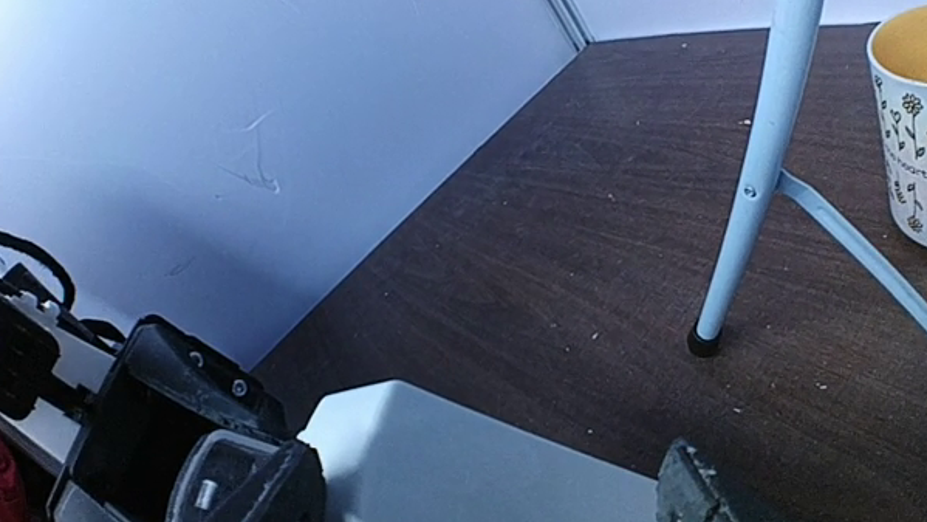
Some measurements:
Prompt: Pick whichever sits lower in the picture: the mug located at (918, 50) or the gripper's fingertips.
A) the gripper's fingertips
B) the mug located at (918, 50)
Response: A)

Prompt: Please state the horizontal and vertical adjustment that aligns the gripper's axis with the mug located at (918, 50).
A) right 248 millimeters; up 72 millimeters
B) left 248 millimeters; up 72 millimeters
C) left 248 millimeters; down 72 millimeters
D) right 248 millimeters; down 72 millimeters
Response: A)

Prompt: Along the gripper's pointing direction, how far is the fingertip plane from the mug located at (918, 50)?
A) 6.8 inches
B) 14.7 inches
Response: A)

